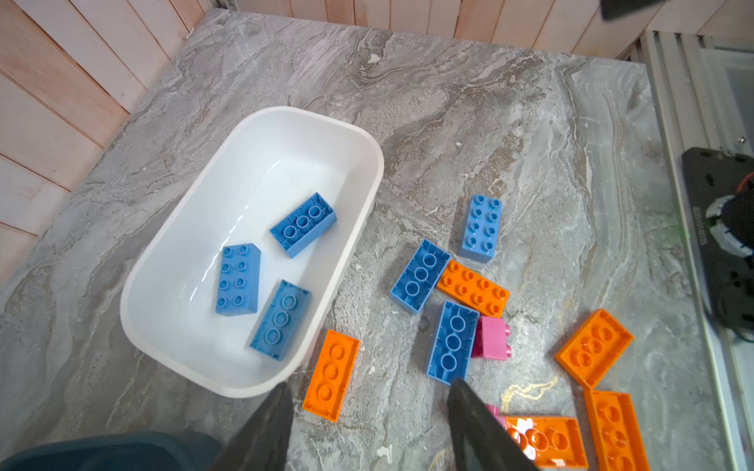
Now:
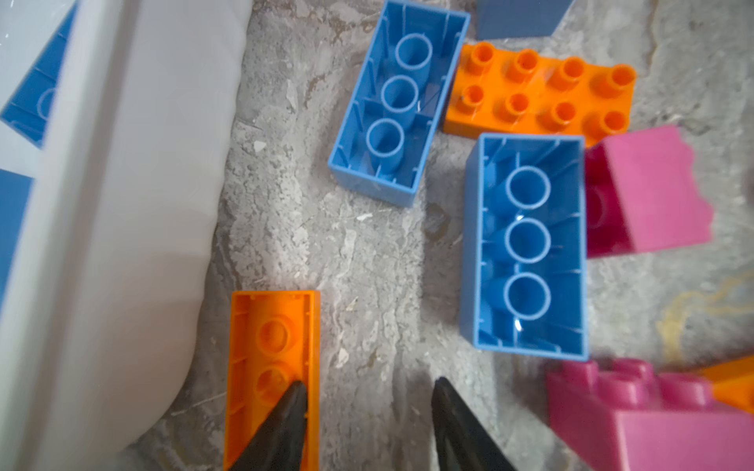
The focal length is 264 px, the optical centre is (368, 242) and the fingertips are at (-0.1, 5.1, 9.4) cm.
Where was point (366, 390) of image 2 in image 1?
[379, 387]
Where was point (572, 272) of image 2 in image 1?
[465, 358]
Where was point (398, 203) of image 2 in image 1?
[410, 312]
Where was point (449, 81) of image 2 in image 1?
[441, 272]
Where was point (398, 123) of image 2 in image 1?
[418, 284]
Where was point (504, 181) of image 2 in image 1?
[451, 318]
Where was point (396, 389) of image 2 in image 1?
[392, 390]
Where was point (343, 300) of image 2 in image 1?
[378, 345]
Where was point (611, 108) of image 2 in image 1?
[495, 303]
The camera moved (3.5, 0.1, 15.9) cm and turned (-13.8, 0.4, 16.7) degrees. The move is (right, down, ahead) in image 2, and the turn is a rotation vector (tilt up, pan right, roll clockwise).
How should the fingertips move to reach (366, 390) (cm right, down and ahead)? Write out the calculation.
Match in image 1: (379, 387)
Lens distortion: small, but non-square pixels can throw off triangulation
Depth by eye ≈ 10.3 cm
Right of the camera ≈ -0.1 cm
Down from the camera ≈ 5.4 cm
From the fingertips = (right, down, depth) − fingertips = (-0.1, 5.4, 10.3) − (-0.1, 5.1, 9.4) = (0.0, 0.3, 0.9) cm
Would closing now pinch that exact spot? maybe
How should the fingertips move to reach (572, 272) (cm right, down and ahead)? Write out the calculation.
Match in image 1: (465, 358)
Lens distortion: small
With the camera's turn undone = (465, 358) rotated by (13.8, -0.4, -16.7) degrees = (476, 259)
Shift in x = 476 − 572 = -96 px
Pixels from centre = 476 − 368 = 108 px
Depth = (focal length × move right − pixels from centre × move ahead) / shift = (264 × 3.5 − 108 × 15.9) / (-96) = (924 − 1717.2) / (-96) = -793.2 / (-96) = 8.3 cm
Right of the camera = (x − centre x) × depth / focal length = (572 − 368) × 8.3 / 264 = 6.4 cm
Down from the camera = (y − centre y) × depth / focal length = (272 − 242) × 8.3 / 264 = 0.9 cm
From the fingertips = (right, down, depth) − fingertips = (6.4, 0.9, 8.3) − (-0.1, 5.1, 9.4) = (6.5, -4.2, -1.1) cm
Would closing now pinch that exact spot? no
